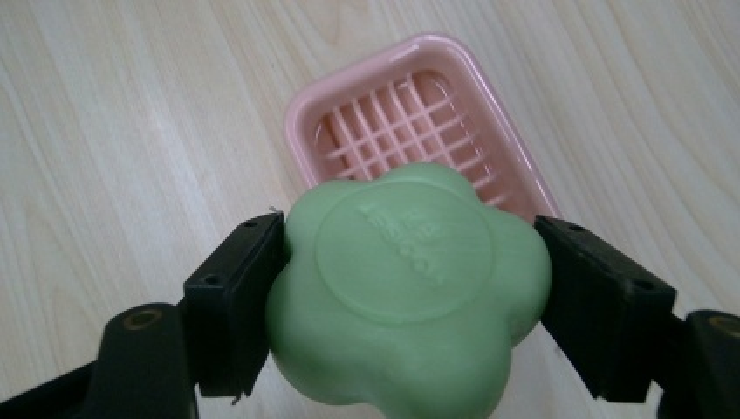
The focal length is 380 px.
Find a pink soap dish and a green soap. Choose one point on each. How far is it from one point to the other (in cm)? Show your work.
Pink soap dish: at (407, 109), depth ≈ 17.7 cm
Green soap: at (409, 292), depth ≈ 6.8 cm
Offset across the image ≈ 6.2 cm
Depth offset = 17.7 - 6.8 = 10.9 cm
Distance = √(offset across the image² + depth offset²) = √(6.2² + 10.9²) = 12.5 cm
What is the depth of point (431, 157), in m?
0.171
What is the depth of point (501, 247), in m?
0.074
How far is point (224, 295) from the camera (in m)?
0.061
